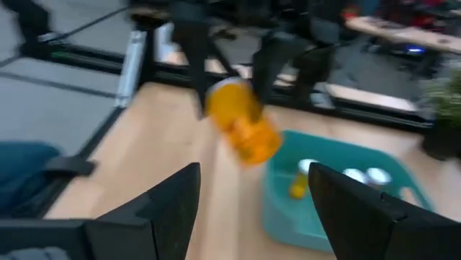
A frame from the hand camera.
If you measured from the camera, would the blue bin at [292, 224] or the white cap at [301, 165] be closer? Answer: blue bin
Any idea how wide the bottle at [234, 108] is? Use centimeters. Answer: 3.7
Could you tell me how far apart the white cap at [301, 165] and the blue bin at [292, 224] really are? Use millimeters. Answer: 96
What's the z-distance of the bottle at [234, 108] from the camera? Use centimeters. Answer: 18.4
